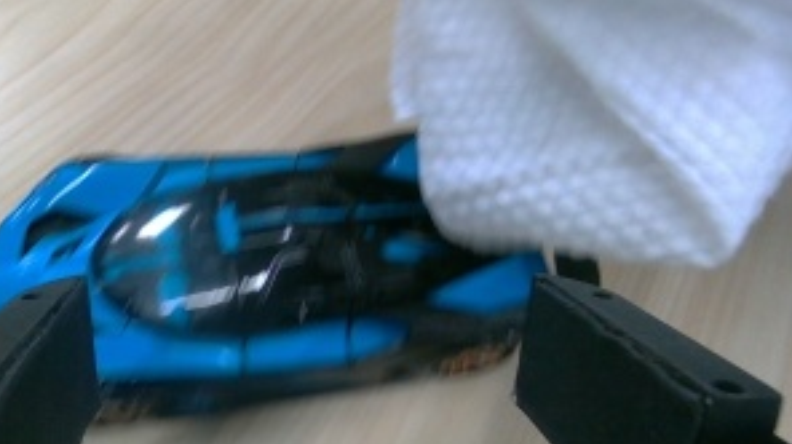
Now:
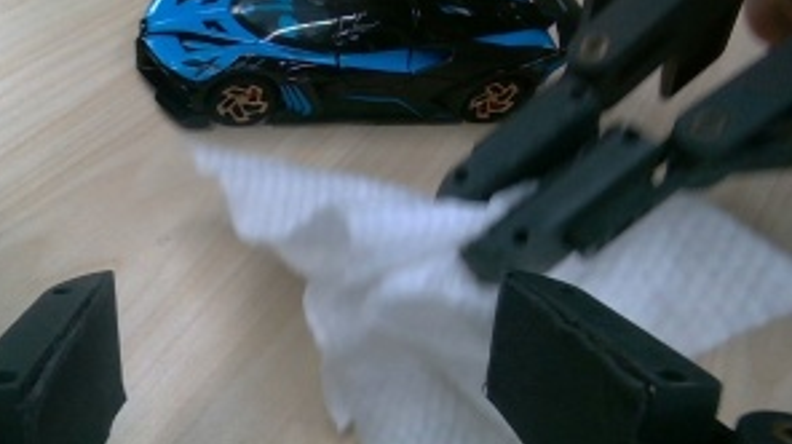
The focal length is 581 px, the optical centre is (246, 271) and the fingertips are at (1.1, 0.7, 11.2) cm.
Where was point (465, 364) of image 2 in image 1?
out of view
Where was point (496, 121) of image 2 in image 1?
[476, 376]
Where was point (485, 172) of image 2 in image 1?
out of view
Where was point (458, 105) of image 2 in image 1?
[426, 367]
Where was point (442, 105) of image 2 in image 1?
[403, 372]
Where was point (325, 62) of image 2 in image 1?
[226, 363]
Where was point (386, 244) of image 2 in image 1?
out of view
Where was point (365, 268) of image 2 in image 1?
out of view
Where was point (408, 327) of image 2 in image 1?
out of view
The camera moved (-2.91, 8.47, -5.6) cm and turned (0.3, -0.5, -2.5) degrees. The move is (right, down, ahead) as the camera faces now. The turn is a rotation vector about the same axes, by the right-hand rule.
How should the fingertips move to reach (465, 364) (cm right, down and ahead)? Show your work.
Match in image 1: out of view, so can't triangulate
Depth ≈ 10.7 cm
Right of the camera = (x − centre x) × depth / focal length = (465 − 246) × 10.7 / 581 = 4.0 cm
Down from the camera = (y − centre y) × depth / focal length = (364 − 271) × 10.7 / 581 = 1.7 cm
Offset = (right, down, depth) − fingertips = (4.0, 1.7, 10.7) − (1.1, 0.7, 11.2) = (2.9, 1.0, -0.5) cm
Is that point where the fingertips would close? maybe
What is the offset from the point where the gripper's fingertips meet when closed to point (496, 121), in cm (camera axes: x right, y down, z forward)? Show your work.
Match in image 1: (476, 376)
Lens distortion: small
With the camera's turn undone = (476, 376) rotated by (-0.3, 0.5, 2.5) degrees = (477, 390)
Shift in y = 390 − 121 = 269 px
Pixels from centre = 390 − 271 = 119 px
Depth = (focal length × move down − pixels from centre × move ahead) / shift = (581 × 8.47 − 119 × (-5.6)) / 269 = (4921.07 − (-666.4)) / 269 = 5587.47 / 269 = 20.8 cm
Right of the camera = (x − centre x) × depth / focal length = (496 − 246) × 20.8 / 581 = 9.0 cm
Down from the camera = (y − centre y) × depth / focal length = (121 − 271) × 20.8 / 581 = -5.4 cm
Offset = (right, down, depth) − fingertips = (9.0, -5.4, 20.8) − (1.1, 0.7, 11.2) = (7.9, -6.1, 9.6) cm
Is that point where the fingertips would close? no
